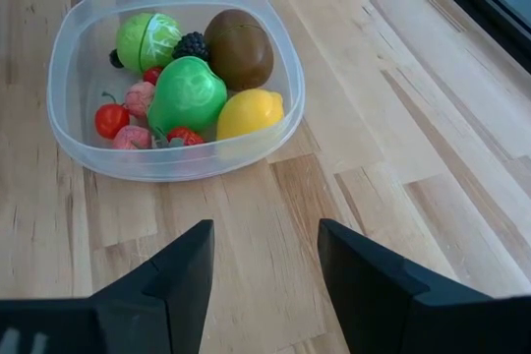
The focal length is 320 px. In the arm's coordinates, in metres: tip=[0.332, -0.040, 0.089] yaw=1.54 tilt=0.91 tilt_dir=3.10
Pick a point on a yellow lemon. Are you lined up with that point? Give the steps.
Yellow lemon: pixel (252, 111)
Going straight down, the gripper lands at: (253, 295)
Offset right in the image ≈ -0.002 m
Offset up in the image ≈ 0.105 m
Image right, in the arm's axes = (cos(yaw), sin(yaw)) = (cos(1.54), sin(1.54)) = (0.031, 1.000)
Image up, in the arm's axes = (-sin(yaw), cos(yaw)) = (-1.000, 0.031)
Move = offset right × image right + offset up × image up = -0.002 × (0.031, 1.000) + 0.105 × (-1.000, 0.031) = (-0.105, 0.001) m
Target = tip + move = (0.332, -0.040) + (-0.105, 0.001) = (0.227, -0.039) m
Length of the move = √((-0.105)² + 0.001²) = 0.105 m
Lined up (within 0.02 m)? 0.105 ≥ 0.02, so no
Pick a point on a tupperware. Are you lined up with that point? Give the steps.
Tupperware: pixel (82, 73)
Going straight down, the gripper lands at: (253, 295)
Offset right in the image ≈ -0.147 m
Offset up in the image ≈ 0.180 m
Image right, in the arm's axes = (cos(yaw), sin(yaw)) = (cos(1.54), sin(1.54)) = (0.031, 1.000)
Image up, in the arm's axes = (-sin(yaw), cos(yaw)) = (-1.000, 0.031)
Move = offset right × image right + offset up × image up = -0.147 × (0.031, 1.000) + 0.180 × (-1.000, 0.031) = (-0.185, -0.141) m
Target = tip + move = (0.332, -0.040) + (-0.185, -0.141) = (0.147, -0.181) m
Length of the move = √((-0.185)² + (-0.141)²) = 0.233 m
Lined up (within 0.02 m)? 0.233 ≥ 0.02, so no
